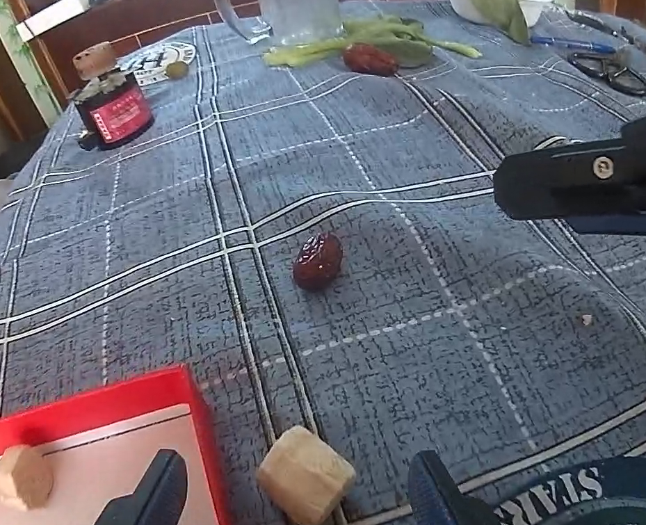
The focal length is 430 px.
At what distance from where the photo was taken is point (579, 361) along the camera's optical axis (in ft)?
0.483

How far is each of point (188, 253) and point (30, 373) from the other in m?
0.106

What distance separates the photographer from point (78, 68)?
0.281m

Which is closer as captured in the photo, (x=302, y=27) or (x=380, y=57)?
(x=380, y=57)

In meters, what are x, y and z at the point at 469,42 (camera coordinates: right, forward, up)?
(0.157, 0.402, 0.244)

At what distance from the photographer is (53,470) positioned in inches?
5.19

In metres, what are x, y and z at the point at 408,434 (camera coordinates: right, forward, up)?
(0.030, 0.138, -0.058)

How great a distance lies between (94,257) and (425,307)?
0.188 m

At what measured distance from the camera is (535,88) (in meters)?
0.314

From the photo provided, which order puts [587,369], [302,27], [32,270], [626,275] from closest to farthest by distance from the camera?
[587,369] → [626,275] → [32,270] → [302,27]

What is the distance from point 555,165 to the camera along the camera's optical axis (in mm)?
94

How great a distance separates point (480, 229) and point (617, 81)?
31.2 cm

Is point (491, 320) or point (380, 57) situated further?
point (380, 57)

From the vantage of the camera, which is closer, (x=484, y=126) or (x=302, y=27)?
(x=484, y=126)

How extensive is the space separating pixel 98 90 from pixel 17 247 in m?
0.145

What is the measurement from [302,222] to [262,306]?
0.055 meters

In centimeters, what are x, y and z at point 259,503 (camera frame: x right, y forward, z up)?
(-2.1, 12.5, -8.0)

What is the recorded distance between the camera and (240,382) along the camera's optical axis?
0.527 feet

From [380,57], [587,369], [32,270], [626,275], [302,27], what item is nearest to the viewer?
[587,369]

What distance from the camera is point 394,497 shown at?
0.403 ft

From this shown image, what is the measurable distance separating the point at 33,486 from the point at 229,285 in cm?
12.4

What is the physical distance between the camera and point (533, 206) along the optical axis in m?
0.103

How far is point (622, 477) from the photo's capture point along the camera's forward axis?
113mm
